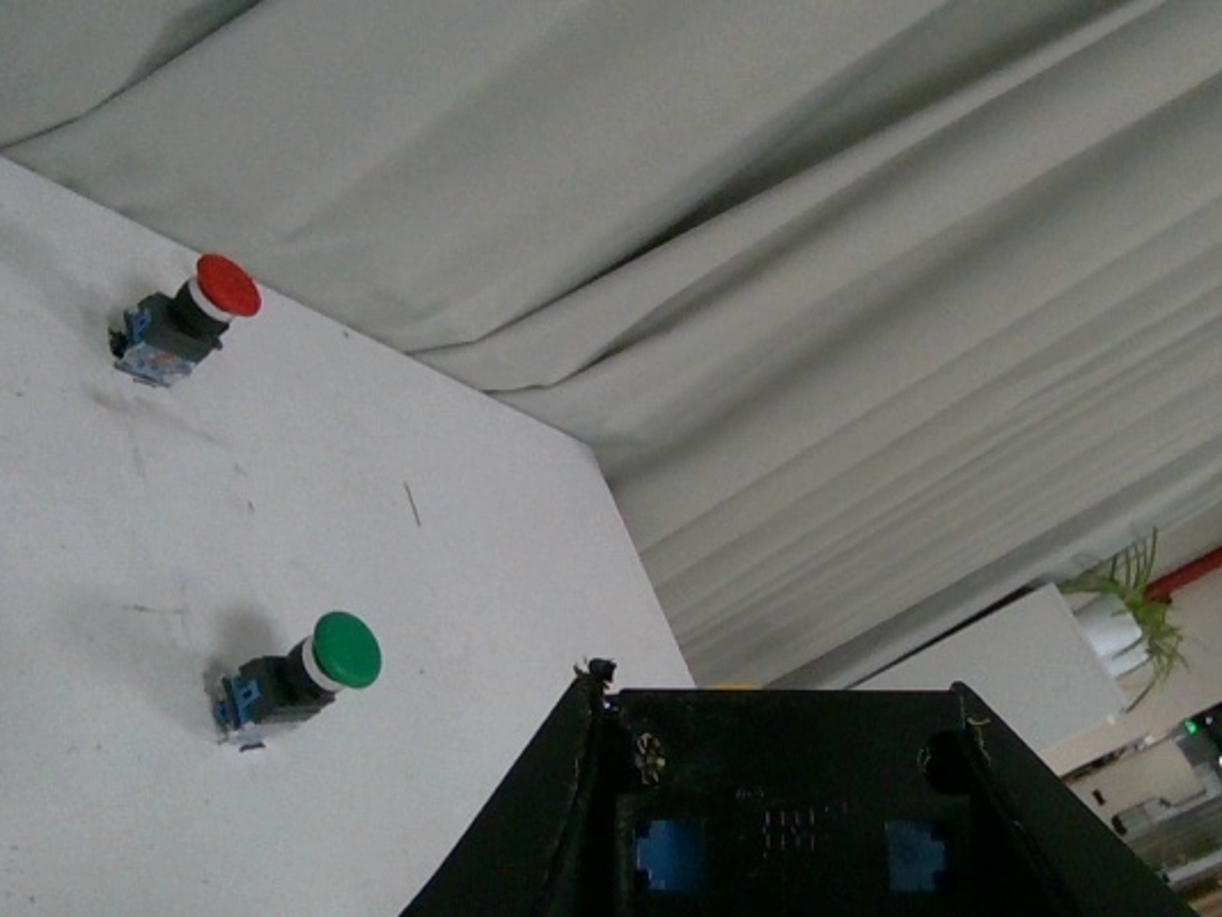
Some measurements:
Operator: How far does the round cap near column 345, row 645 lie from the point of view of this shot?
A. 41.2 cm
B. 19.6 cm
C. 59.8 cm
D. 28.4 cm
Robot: A. 41.2 cm
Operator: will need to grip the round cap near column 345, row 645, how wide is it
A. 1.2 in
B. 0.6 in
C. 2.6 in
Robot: A. 1.2 in
